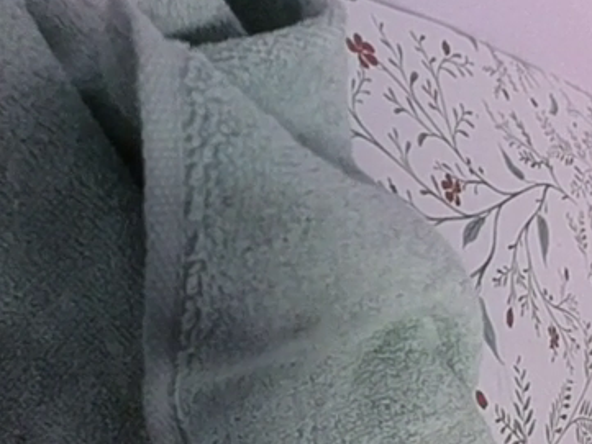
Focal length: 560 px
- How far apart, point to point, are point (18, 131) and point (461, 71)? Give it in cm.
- Around 25.7 centimeters, point to point.
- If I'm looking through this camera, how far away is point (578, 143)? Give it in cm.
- Point (578, 143) sits about 39.7 centimeters away.
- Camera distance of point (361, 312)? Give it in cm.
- Approximately 12.0 centimeters.
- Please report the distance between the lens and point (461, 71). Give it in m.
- 0.300 meters from the camera.
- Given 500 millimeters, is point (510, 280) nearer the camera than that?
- yes
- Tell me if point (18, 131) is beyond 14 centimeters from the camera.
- no
